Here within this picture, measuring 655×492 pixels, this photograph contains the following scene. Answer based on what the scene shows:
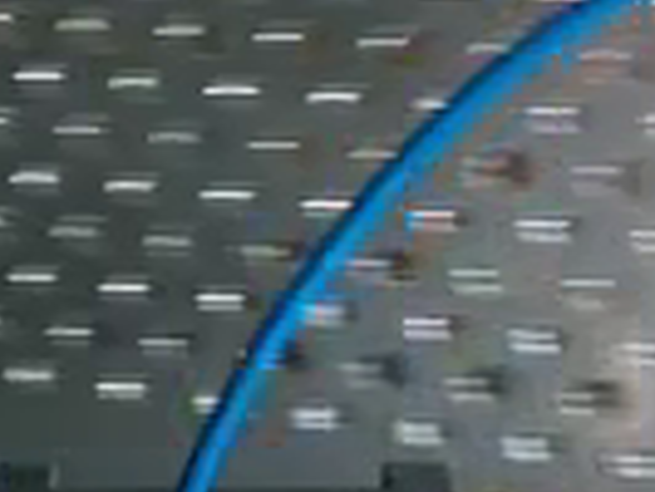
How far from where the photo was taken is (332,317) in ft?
0.925

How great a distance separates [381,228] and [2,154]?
3.08 inches

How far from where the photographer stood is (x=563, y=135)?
0.272 m

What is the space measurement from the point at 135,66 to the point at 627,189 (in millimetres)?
95

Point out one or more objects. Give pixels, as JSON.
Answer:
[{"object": "blue cable", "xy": [519, 56]}]

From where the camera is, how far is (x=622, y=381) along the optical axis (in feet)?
0.891

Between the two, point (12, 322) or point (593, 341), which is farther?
point (12, 322)

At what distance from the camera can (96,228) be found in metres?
0.291

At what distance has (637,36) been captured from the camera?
0.269 meters

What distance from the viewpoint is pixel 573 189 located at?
0.272 metres

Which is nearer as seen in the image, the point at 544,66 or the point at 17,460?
the point at 544,66

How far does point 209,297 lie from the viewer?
28.7 centimetres

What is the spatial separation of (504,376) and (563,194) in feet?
0.114

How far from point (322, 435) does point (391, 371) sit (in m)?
0.018

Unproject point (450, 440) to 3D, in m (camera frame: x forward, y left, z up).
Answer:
(0.278, -0.023, -0.036)

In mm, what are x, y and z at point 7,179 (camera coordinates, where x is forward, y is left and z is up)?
(295, 64, 13)

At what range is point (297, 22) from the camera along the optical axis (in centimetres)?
28.2
